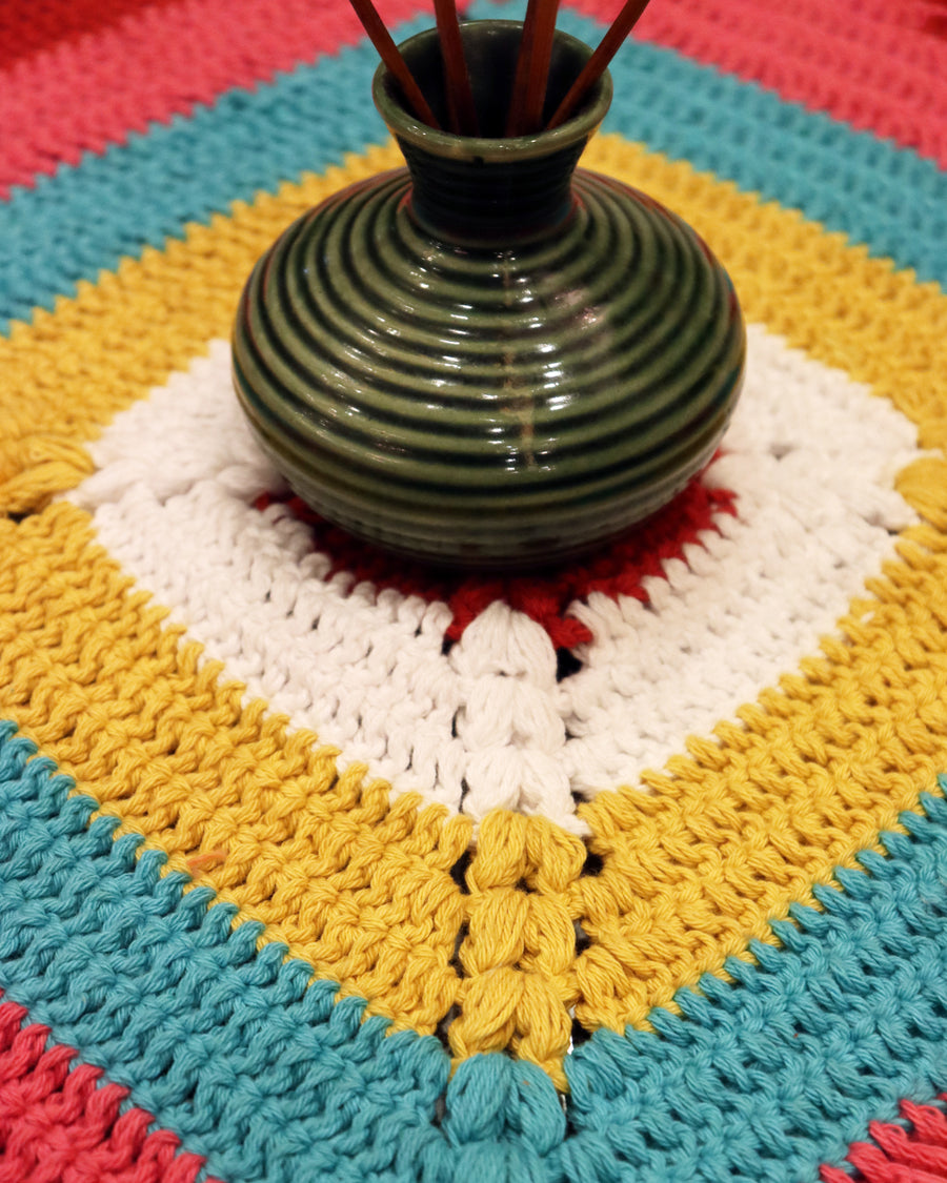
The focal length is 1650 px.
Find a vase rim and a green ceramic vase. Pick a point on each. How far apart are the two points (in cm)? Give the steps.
Vase rim: pixel (485, 143), depth: about 26.8 cm
Green ceramic vase: pixel (489, 333), depth: about 27.9 cm
Difference in the image plane: about 2.9 cm
Depth difference = 27.9 - 26.8 = 1.1 cm
Straight-line distance = sqrt(difference in the image plane^2 + depth difference^2) = sqrt(2.9^2 + 1.1^2) = 3.1 cm
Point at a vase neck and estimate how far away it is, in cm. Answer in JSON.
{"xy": [490, 192], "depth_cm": 27.7}
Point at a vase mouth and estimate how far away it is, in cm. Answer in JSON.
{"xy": [488, 94], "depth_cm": 29.2}
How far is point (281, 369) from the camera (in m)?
0.289
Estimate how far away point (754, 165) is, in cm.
40.6
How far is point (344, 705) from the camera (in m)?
0.301
